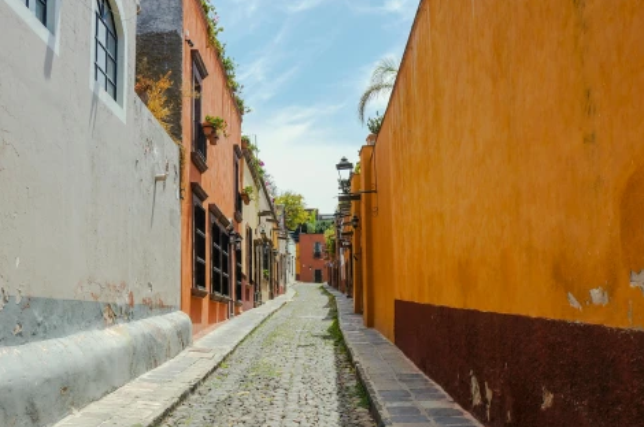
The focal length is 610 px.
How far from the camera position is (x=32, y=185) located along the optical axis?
4.83 m

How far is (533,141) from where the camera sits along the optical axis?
12.0ft

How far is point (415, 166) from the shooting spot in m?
8.09

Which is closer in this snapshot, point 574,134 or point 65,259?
point 574,134

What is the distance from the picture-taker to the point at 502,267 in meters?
4.24

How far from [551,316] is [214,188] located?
1141 centimetres

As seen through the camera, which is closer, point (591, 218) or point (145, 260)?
point (591, 218)

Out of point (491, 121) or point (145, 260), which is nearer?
point (491, 121)

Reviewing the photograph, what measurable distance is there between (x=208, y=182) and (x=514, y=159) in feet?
33.0

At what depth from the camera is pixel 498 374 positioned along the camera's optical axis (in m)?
4.23

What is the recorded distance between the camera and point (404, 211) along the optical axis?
906 cm

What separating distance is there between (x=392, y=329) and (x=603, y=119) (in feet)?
25.9

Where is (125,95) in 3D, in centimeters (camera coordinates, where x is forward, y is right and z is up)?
(742, -240, 143)

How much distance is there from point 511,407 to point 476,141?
2.06m

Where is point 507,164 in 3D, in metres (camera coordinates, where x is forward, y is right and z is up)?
(4.14, 1.19, 0.30)

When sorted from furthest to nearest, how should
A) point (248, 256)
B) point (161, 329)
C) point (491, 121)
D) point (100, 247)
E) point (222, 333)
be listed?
point (248, 256) → point (222, 333) → point (161, 329) → point (100, 247) → point (491, 121)

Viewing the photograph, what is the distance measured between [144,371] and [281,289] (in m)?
31.7

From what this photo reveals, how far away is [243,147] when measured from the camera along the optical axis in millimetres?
19635

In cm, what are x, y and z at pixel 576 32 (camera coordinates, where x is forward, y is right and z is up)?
(306, 118, 84)

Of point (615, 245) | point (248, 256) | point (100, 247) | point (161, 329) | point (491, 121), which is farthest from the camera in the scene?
point (248, 256)

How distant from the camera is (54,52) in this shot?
5.31m

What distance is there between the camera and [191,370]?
748 centimetres

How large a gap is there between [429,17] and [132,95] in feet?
12.0
